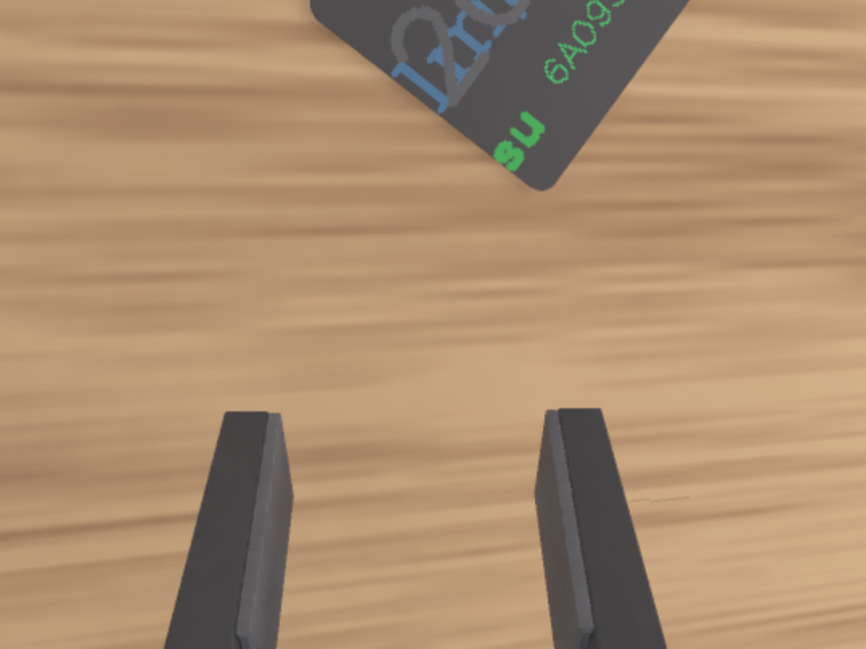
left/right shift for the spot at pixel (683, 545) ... Right: 6cm
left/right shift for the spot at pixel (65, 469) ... Left: 6cm
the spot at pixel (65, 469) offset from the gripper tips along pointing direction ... 1cm
